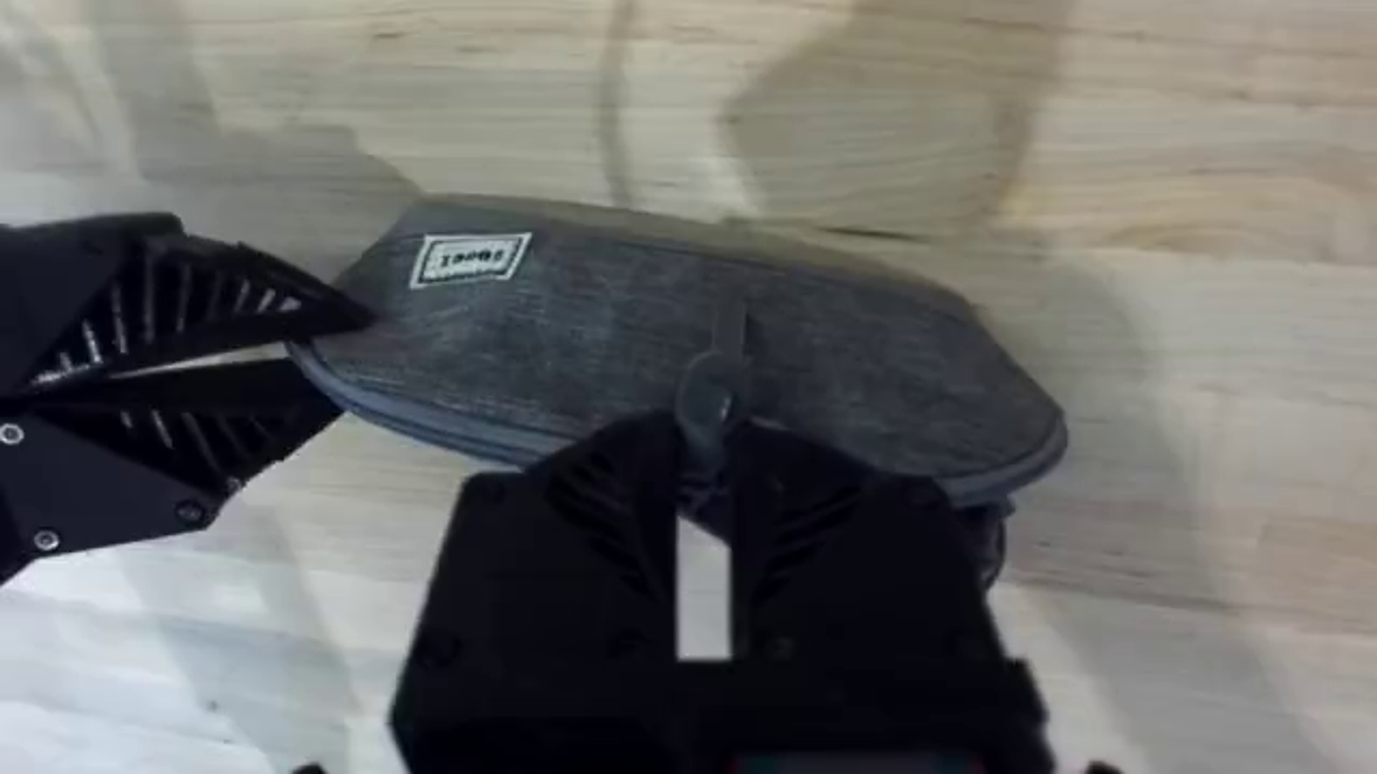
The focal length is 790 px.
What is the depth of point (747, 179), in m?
0.260
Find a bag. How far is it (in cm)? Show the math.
Position in the image: (863, 353)
Endpoints: (379, 316), (1042, 388)
Span in the image = √((1042 - 379)² + (388 - 316)²) = 667 px
Actual span ≈ 20.0 cm
Depth = focal length × actual span / span in the image = 790 × 20.0 / 667 = 23.7 cm
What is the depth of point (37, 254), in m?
0.190
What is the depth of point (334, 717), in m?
0.417
